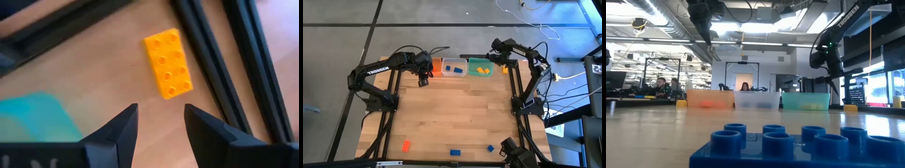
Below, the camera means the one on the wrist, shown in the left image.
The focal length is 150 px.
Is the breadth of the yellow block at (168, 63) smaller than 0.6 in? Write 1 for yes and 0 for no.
0
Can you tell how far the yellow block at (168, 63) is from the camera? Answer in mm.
Roughly 144 mm from the viewpoint.
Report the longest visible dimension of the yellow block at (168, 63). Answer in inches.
I'd guess 2.5 in.
